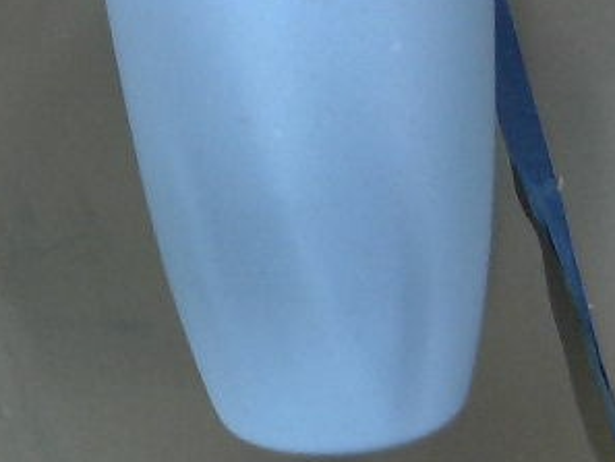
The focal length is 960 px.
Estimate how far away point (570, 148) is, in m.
0.24
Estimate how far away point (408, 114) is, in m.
0.18
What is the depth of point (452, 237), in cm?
18.3
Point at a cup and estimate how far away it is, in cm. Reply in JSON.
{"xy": [301, 137], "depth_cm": 17.5}
